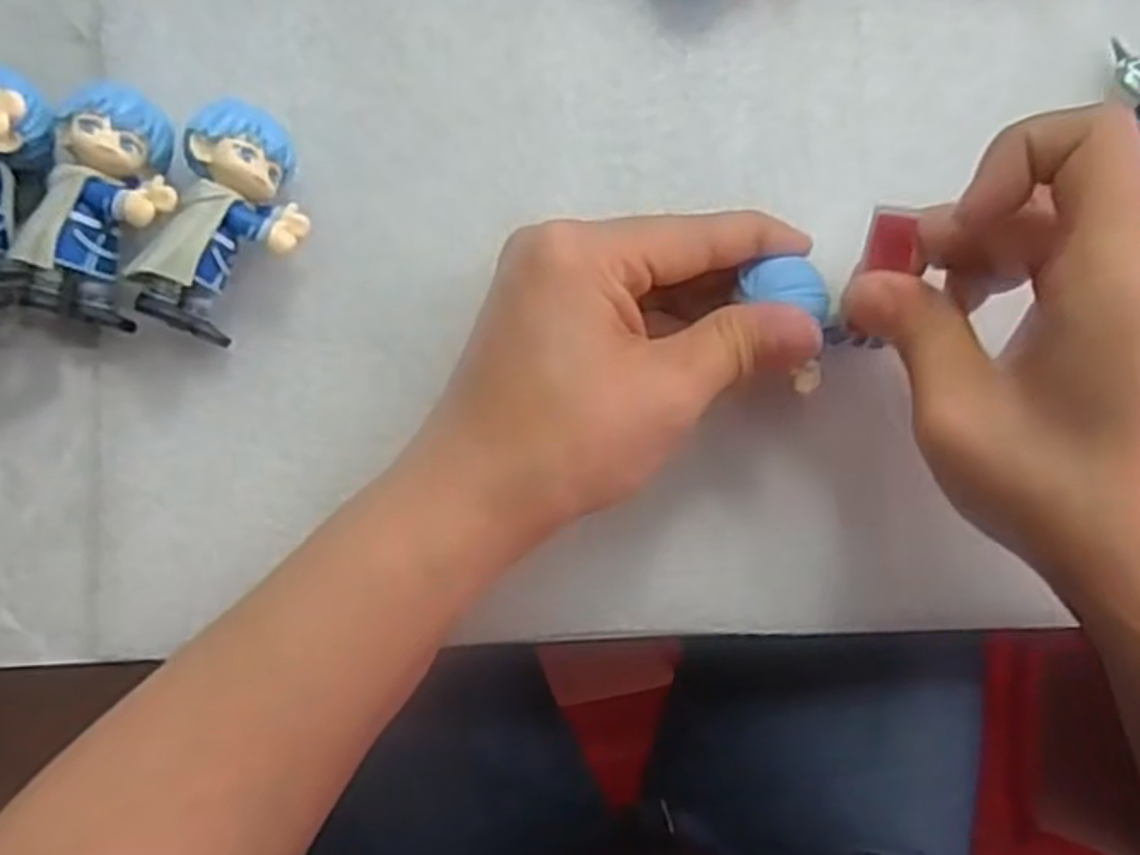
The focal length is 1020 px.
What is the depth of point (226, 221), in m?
0.261
